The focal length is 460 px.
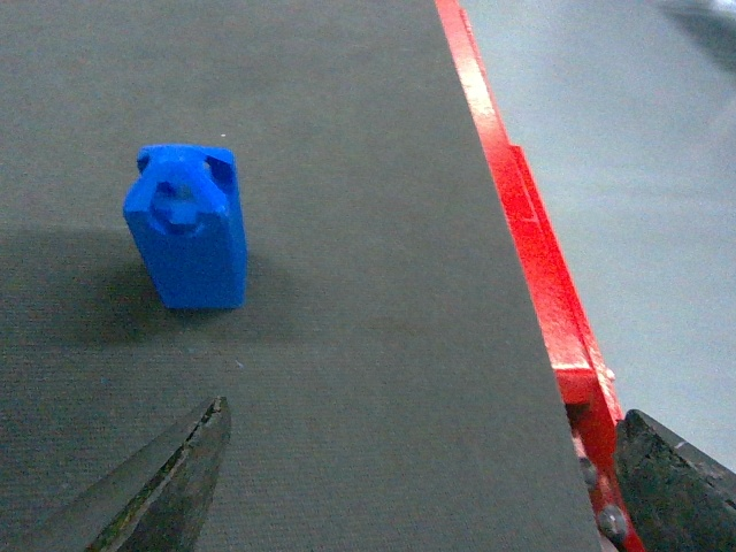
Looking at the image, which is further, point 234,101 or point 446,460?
point 234,101

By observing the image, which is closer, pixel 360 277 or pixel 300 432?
pixel 300 432

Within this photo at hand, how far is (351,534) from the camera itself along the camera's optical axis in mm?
202

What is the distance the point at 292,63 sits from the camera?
421mm

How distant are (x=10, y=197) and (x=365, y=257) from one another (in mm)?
224

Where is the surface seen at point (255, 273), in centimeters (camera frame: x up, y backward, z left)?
(0.7, -27.5, 7.3)

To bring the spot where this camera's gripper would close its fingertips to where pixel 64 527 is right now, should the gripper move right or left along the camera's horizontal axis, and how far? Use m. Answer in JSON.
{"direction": "left", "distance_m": 0.054}

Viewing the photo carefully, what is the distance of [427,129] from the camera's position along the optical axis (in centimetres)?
38.5

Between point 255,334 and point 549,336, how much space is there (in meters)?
0.194

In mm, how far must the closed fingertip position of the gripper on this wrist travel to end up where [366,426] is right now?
137

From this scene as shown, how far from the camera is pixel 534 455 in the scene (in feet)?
0.760

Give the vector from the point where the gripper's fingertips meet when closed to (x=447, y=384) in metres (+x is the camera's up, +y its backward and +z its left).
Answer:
(-0.031, -0.147, -0.029)

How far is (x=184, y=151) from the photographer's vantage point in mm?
198

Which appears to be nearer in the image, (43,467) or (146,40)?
(43,467)

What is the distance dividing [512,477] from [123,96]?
0.384 meters

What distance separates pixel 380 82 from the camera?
0.423 metres

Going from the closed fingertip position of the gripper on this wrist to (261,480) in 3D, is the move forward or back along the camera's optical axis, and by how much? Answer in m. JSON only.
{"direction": "forward", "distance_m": 0.106}

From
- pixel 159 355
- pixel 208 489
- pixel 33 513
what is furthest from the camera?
pixel 159 355

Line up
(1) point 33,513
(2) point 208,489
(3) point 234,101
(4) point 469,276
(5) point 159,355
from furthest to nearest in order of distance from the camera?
(3) point 234,101 → (4) point 469,276 → (5) point 159,355 → (1) point 33,513 → (2) point 208,489

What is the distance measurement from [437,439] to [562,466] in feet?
0.213

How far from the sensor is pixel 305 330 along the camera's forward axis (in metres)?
0.257

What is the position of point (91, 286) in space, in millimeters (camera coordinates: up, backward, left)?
(-1, -256, 160)

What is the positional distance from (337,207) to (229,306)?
105mm

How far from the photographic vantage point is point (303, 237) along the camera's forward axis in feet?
0.973

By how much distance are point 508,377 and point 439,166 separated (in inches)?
7.05

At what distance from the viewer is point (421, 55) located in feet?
1.510

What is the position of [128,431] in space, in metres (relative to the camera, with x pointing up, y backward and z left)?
(-0.070, -0.217, 0.118)
